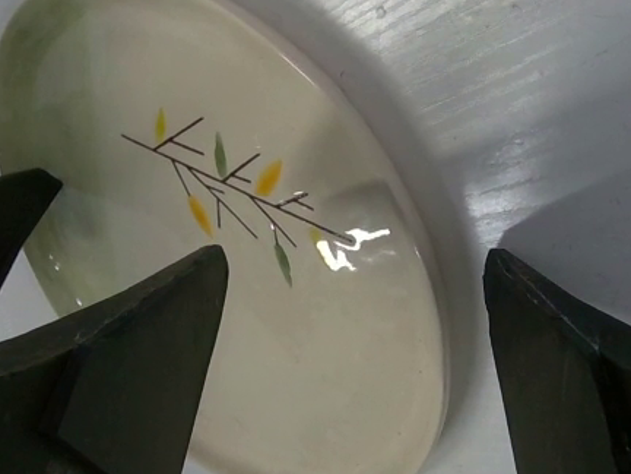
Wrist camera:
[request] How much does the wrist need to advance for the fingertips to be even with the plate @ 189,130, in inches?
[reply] Roughly 1.8 in ahead of the tips.
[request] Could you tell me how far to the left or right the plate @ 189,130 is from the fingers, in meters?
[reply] It's 0.053 m to the left.
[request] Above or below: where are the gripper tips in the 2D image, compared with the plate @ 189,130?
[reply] The gripper tips appear below the plate @ 189,130 in the 2D image.
